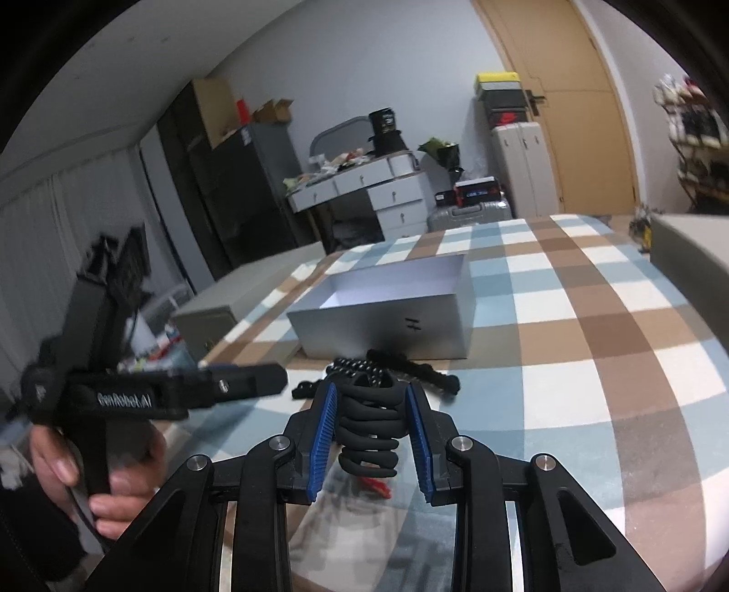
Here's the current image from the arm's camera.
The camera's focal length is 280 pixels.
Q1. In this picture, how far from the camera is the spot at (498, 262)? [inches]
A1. Looks like 15.4 in.

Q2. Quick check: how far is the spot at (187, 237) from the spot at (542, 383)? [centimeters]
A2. Close to 331.4 cm.

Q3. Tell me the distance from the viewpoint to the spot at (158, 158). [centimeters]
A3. 206.5 cm from the camera.

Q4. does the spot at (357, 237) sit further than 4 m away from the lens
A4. No

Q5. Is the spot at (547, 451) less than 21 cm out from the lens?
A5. Yes

